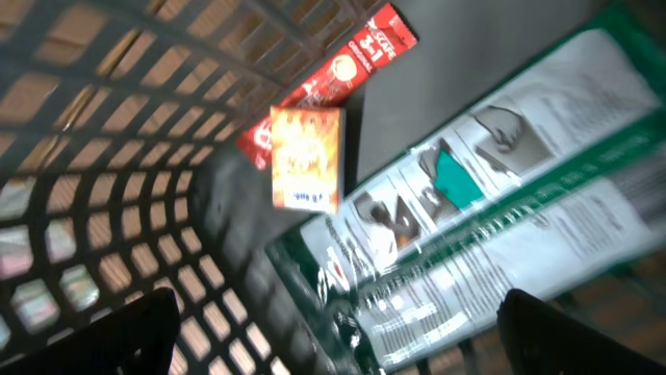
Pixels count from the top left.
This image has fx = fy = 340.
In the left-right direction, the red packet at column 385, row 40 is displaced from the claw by 3.5 centimetres right.
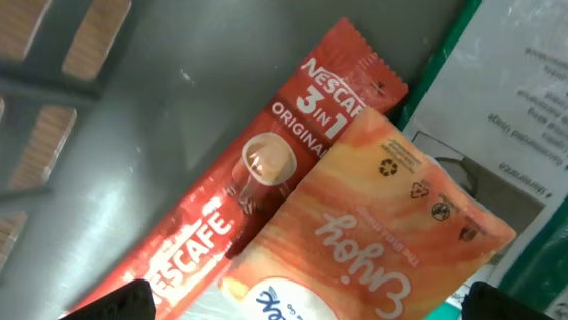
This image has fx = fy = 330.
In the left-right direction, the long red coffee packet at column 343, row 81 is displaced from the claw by 1.3 centimetres right.
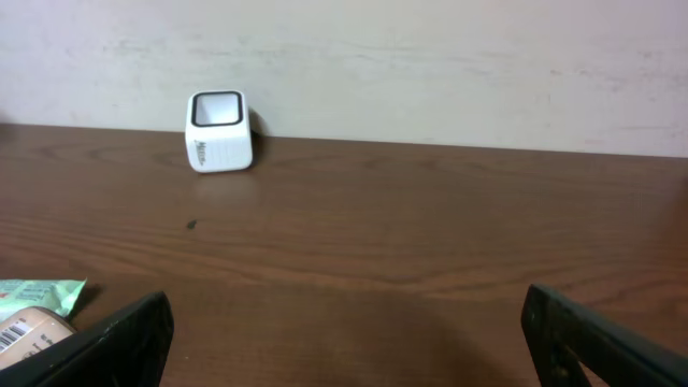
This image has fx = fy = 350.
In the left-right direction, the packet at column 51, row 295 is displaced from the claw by 23.1 centimetres left.
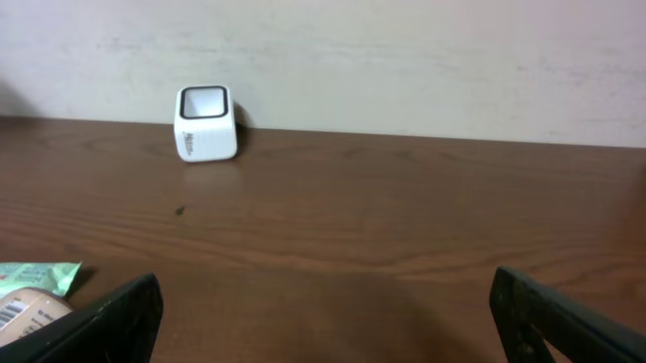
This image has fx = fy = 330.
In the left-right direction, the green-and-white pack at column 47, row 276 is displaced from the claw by 23.3 centimetres left.
